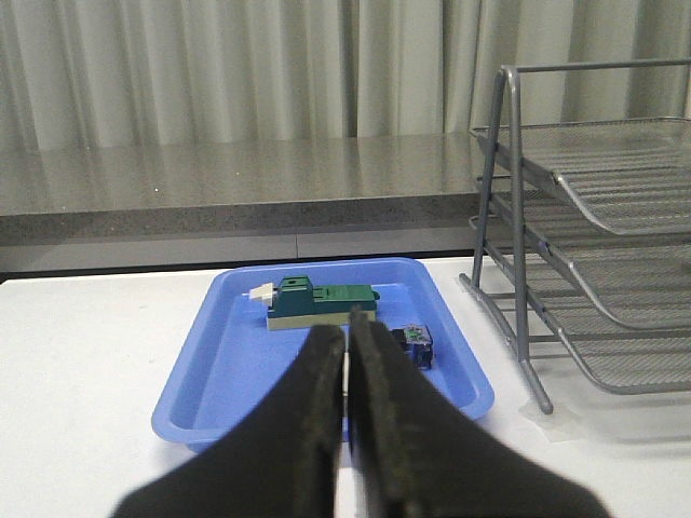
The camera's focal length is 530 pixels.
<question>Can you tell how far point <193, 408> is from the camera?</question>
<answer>0.446 m</answer>
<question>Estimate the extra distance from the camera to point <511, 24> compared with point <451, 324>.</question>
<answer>0.782 m</answer>
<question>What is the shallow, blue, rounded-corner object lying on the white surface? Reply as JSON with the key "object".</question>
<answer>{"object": "tray"}</answer>
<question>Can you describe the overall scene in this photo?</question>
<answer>A shallow blue tray holding a few small objects, including a green one and a dark one, sits on a white surface. To the right stands a grey metal rack with sloping mesh shelves, and pale vertical panels or curtains hang in the background. Dark, blurry gripper fingers reach in from the bottom of the view.</answer>
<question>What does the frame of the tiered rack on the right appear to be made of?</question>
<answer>Grey metal</answer>
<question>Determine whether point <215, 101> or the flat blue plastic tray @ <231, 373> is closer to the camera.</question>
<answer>the flat blue plastic tray @ <231, 373></answer>
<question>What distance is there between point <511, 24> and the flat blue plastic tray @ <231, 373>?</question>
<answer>1.145 m</answer>
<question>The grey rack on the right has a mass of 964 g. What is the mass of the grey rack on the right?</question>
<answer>The grey rack has a mass of 964 g.</answer>
